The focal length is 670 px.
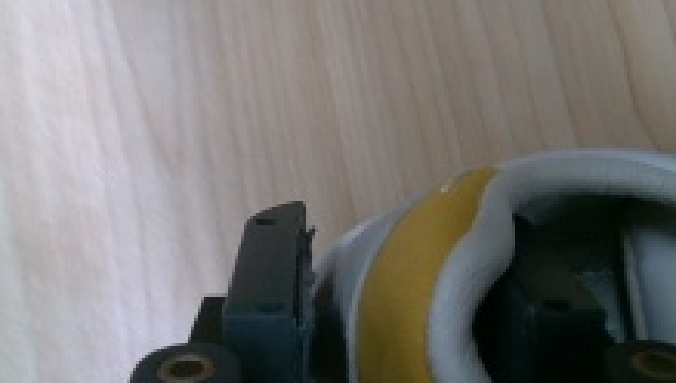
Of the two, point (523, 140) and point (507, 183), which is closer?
point (507, 183)

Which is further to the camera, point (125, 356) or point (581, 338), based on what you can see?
point (125, 356)

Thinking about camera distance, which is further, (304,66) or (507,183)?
(304,66)

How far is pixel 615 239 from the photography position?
0.100 meters

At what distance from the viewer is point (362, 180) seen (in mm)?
154

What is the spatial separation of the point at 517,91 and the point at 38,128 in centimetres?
11.1

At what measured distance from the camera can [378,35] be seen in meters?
0.158

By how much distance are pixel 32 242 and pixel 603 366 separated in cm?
12.5

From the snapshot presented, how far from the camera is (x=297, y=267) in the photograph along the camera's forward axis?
3.35 inches

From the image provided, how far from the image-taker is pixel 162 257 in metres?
0.150

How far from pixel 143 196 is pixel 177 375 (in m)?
0.088

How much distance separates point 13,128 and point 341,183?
75 millimetres

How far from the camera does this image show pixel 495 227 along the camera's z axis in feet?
0.268

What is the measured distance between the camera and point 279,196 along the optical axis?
0.501 ft

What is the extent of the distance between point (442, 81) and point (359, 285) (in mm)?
85

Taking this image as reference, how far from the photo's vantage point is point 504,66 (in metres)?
0.159

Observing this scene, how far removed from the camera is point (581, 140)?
0.518 feet

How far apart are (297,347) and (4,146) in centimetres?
10.8

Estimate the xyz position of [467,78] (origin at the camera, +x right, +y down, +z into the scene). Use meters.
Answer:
(0.030, -0.026, 0.158)

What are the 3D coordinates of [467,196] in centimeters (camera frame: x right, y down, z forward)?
(1.6, 0.1, 8.5)

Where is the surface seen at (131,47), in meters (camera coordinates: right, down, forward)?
(-0.048, -0.033, 0.155)
